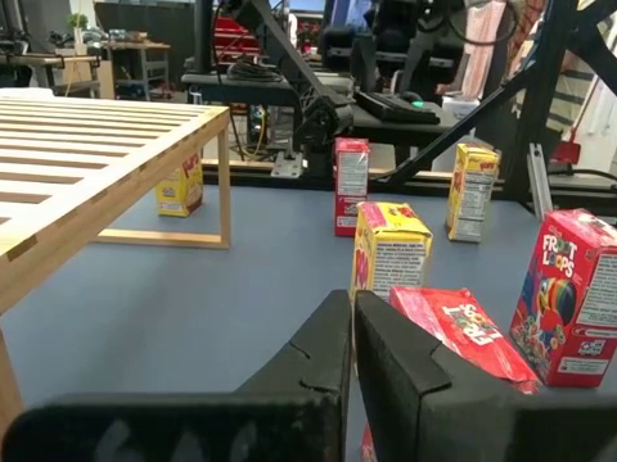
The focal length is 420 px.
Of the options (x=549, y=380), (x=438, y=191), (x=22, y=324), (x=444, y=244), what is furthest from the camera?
(x=438, y=191)

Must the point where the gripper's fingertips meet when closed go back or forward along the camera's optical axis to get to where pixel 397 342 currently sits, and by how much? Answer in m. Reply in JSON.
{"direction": "back", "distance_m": 0.035}

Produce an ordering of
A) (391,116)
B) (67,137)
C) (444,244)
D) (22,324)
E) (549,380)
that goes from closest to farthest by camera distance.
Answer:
(67,137) < (549,380) < (22,324) < (444,244) < (391,116)

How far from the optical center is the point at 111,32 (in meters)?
4.632

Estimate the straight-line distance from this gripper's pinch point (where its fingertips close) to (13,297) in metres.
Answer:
0.111

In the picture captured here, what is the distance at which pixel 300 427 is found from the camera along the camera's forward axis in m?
0.035

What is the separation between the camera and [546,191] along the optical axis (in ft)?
2.246

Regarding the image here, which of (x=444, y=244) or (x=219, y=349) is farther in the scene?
(x=444, y=244)

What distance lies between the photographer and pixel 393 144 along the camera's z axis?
3.745 feet

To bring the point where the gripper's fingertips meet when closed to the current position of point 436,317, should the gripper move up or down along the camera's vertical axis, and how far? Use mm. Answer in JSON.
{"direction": "down", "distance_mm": 20}

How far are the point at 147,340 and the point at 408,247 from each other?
0.764 ft

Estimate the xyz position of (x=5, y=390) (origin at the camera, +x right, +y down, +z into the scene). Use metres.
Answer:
(-0.098, 0.052, 0.135)

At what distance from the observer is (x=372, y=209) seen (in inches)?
12.26

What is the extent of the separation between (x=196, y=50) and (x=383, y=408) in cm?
128.4

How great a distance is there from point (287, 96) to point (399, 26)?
1.948ft

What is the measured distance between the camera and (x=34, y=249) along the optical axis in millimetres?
145

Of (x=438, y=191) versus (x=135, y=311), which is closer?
(x=135, y=311)

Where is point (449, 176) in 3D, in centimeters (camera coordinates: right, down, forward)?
(27.3, -10.6, 80.4)

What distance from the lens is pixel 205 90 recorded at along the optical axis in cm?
116.8

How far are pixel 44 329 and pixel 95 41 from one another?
517.7cm

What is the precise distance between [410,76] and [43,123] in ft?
1.402

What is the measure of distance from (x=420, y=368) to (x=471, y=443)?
22 mm

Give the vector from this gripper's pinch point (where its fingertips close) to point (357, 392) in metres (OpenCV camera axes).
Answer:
(0.025, 0.100, 0.200)

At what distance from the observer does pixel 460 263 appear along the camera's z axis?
0.512 metres

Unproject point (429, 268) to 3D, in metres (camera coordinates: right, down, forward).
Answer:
(0.146, 0.046, 0.497)

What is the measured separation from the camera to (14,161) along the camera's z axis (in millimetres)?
228

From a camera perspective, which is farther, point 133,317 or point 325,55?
point 325,55
